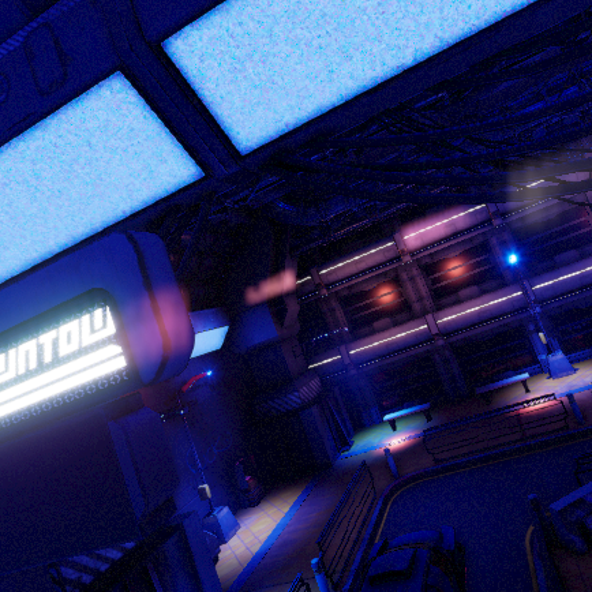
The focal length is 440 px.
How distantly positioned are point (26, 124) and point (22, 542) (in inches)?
155

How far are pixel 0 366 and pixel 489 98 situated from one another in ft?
64.3

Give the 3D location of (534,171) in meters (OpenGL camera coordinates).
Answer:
(2.29, 1.21, -3.89)

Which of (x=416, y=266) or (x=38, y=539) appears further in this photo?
(x=416, y=266)

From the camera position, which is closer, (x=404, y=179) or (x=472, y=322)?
(x=404, y=179)

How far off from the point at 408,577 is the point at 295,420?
13.6 meters

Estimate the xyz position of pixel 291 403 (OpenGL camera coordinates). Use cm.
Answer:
(-11, -510, -2190)

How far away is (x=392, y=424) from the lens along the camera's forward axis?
21914 mm

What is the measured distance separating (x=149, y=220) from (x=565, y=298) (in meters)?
20.6

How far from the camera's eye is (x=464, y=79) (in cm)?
489

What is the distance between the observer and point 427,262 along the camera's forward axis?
23.2 meters

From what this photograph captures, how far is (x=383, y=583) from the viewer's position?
8273mm

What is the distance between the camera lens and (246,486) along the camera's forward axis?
65.0 feet

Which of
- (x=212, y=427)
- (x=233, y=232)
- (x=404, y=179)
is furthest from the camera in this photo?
(x=233, y=232)

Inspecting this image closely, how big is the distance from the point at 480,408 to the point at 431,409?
3.35 meters

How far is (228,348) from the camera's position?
2373cm

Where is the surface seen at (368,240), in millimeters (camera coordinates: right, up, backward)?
(4219, 3218, -24256)

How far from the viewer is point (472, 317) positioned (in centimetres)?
2141

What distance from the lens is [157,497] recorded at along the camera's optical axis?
2.67m

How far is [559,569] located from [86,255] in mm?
10656

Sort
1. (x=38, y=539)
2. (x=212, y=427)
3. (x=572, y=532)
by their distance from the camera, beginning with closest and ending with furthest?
(x=38, y=539)
(x=572, y=532)
(x=212, y=427)

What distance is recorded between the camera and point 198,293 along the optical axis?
21.4 meters

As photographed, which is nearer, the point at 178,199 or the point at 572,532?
the point at 178,199
